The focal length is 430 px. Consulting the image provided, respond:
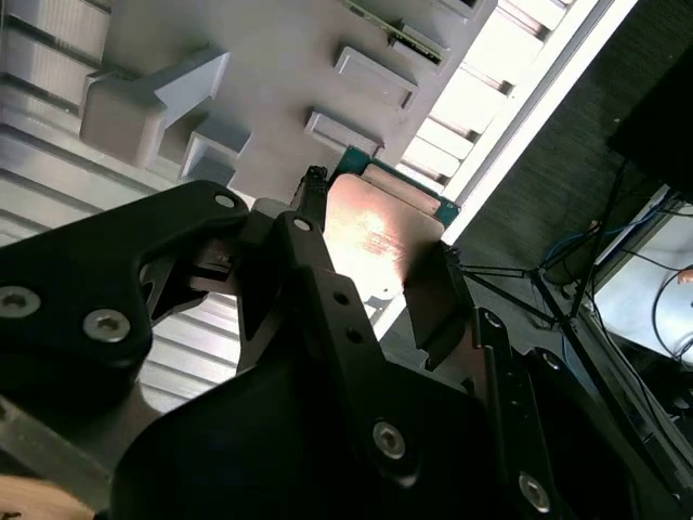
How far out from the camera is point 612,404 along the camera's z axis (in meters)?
0.889

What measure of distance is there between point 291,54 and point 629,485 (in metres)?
0.290

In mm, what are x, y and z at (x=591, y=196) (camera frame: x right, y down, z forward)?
(722, -179, 1246)

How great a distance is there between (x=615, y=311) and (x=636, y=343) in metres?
0.206

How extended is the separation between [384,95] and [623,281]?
4.108 ft

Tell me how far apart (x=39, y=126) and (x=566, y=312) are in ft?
3.642

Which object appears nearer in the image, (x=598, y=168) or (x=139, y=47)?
(x=139, y=47)

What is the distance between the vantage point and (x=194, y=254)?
100 mm

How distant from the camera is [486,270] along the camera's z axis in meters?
1.351

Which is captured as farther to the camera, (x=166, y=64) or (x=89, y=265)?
(x=166, y=64)

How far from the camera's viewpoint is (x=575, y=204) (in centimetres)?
126.4

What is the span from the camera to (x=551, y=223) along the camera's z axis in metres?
1.301

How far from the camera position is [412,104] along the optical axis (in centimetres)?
29.2

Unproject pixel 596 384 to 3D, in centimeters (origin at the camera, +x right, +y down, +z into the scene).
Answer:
(55.1, 27.6, 93.2)

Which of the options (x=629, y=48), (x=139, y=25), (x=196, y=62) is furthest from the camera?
(x=629, y=48)

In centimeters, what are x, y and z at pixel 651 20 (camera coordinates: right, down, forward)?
(71.7, -55.6, 99.3)

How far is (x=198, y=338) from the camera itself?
1.446 ft

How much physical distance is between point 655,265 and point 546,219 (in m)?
0.325

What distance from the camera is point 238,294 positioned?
0.355 feet

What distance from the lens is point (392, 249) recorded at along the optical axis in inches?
5.96

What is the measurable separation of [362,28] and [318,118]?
0.064 m

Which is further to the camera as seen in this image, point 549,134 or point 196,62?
point 549,134

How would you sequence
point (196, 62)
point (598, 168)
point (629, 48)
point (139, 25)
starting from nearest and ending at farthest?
point (196, 62), point (139, 25), point (629, 48), point (598, 168)
